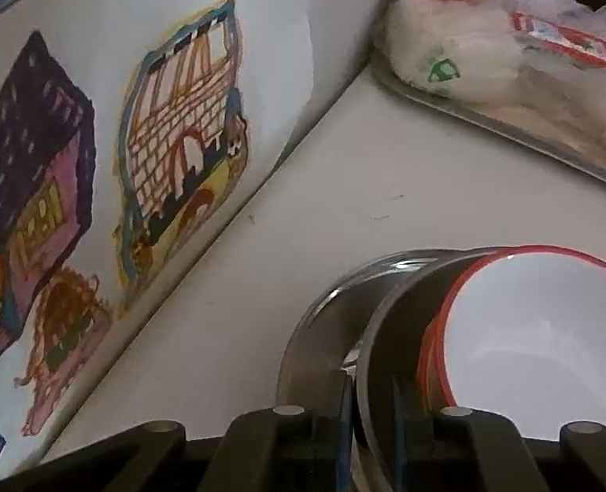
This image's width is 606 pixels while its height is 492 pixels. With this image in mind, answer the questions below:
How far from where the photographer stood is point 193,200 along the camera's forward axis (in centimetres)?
21.2

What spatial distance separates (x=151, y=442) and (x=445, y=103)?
336 mm

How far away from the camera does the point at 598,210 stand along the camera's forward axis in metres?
0.36

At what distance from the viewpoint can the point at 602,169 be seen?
1.223ft

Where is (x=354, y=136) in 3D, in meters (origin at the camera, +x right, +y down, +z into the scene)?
(0.030, -0.066, 0.349)

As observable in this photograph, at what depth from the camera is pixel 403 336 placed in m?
0.16

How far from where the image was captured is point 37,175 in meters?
0.13

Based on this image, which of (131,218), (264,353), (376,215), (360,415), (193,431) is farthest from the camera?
(376,215)

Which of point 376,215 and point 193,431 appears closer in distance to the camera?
point 193,431

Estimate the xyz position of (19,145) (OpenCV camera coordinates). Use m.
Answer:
(-0.061, -0.021, 0.114)

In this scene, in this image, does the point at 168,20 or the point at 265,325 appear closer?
the point at 168,20

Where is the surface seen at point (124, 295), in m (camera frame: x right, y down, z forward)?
(-0.060, 0.017, 0.192)

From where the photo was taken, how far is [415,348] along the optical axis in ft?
0.51

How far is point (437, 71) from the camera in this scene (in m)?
0.36

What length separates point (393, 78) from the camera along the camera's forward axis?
0.39 meters

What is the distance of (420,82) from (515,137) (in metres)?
0.07

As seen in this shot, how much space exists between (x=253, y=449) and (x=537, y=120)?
0.35m

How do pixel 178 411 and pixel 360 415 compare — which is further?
pixel 178 411

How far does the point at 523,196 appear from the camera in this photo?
34.7 cm

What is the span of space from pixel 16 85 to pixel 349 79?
0.30 meters

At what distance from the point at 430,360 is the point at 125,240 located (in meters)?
0.10

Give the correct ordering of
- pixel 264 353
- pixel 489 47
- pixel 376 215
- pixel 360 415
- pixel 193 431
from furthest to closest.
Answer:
1. pixel 489 47
2. pixel 376 215
3. pixel 264 353
4. pixel 193 431
5. pixel 360 415

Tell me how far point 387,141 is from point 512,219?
8.9 centimetres
